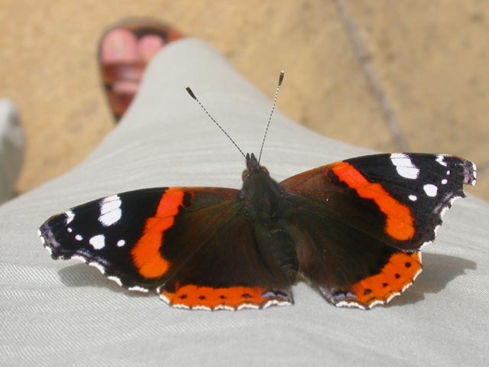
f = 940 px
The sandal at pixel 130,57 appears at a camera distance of 1100mm.
